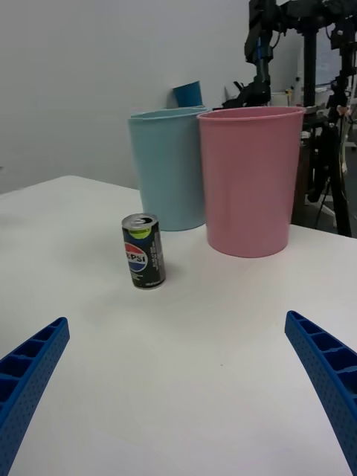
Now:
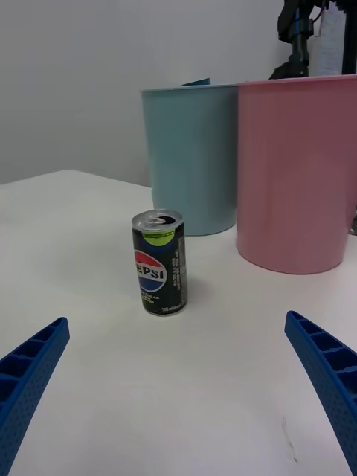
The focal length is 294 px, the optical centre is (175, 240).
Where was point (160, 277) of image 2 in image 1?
[143, 260]
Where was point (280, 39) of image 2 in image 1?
[247, 61]
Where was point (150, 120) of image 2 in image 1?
[136, 141]
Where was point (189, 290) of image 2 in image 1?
[167, 271]
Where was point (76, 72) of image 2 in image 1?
[72, 82]
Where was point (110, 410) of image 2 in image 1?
[109, 346]
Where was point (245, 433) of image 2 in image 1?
[194, 354]
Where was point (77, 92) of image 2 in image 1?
[74, 100]
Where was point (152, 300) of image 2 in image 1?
[138, 278]
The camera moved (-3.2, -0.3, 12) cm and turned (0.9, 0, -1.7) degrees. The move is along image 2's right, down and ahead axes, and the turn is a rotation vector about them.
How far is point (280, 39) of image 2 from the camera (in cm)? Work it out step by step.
In image 1: (247, 61)
Lens distortion: too large to triangulate
Depth ≈ 63.4 cm
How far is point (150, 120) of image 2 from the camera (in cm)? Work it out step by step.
In image 1: (136, 141)
Lens distortion: small
Corrected for the turn = (136, 141) rotated by (-0.9, 0, 1.7) degrees = (139, 145)
Shift in y = 145 − 120 = 25 px
Pixels from centre = 145 − 240 = -95 px
Depth = (focal length × move down − pixels from centre × move ahead) ÷ shift = (294 × (-0.3) − (-95) × 12) ÷ 25 = (-88.2 − (-1140)) ÷ 25 = 1051.8 ÷ 25 = 42.1 cm
